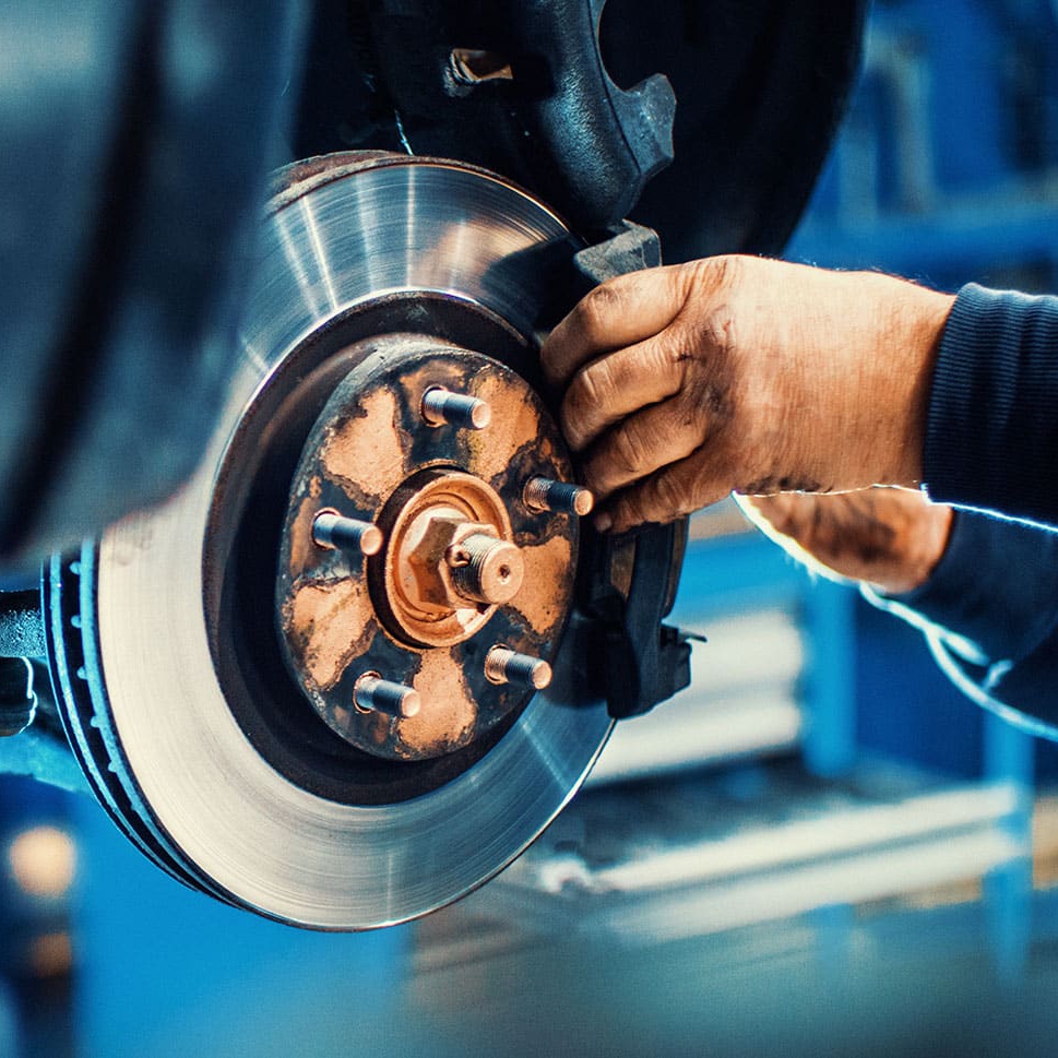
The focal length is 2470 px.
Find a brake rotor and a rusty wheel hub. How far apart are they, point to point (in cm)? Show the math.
Brake rotor: at (349, 568), depth: about 90.9 cm
Rusty wheel hub: at (425, 551), depth: about 91.6 cm
Gap in the image plane: about 2.9 cm
Depth gap = 91.6 - 90.9 = 0.7 cm
Total distance = sqrt(gap in the image plane^2 + depth gap^2) = sqrt(2.9^2 + 0.7^2) = 3.0 cm
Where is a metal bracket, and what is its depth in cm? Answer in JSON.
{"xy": [632, 556], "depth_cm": 102.0}
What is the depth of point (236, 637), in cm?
91.4
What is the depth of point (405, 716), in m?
0.926
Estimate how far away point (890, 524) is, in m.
1.312
